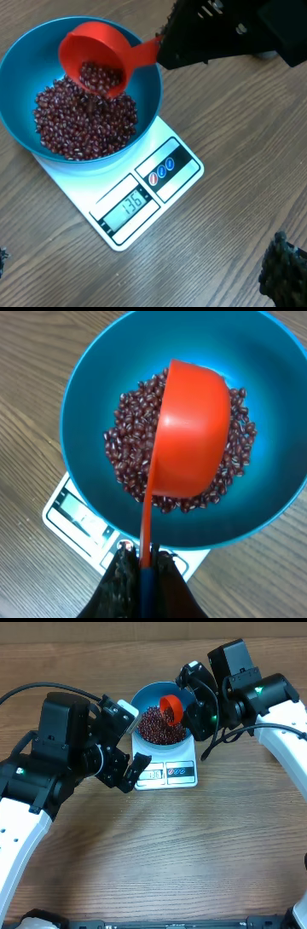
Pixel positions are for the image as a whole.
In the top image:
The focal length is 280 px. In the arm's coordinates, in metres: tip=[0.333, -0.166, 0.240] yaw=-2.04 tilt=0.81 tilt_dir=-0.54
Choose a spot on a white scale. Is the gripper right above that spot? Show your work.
White scale: at (71, 185)
Going straight down, the gripper lands at: (121, 254)
Error right in the picture: about -0.061 m
Error up in the picture: about 0.076 m
Picture right, in the arm's axes = (cos(yaw), sin(yaw)) = (cos(-2.04), sin(-2.04)) = (-0.452, -0.892)
Picture up, in the arm's axes = (-sin(yaw), cos(yaw)) = (0.892, -0.452)
Move = error right * picture right + error up * picture up = -0.061 * (-0.452, -0.892) + 0.076 * (0.892, -0.452) = (0.095, 0.020) m
New position = tip + move = (0.333, -0.166) + (0.095, 0.020) = (0.428, -0.146) m
Distance to move = sqrt(0.095^2 + 0.020^2) = 0.097 m
Lined up (within 0.02 m)? 0.097 >= 0.02, so no
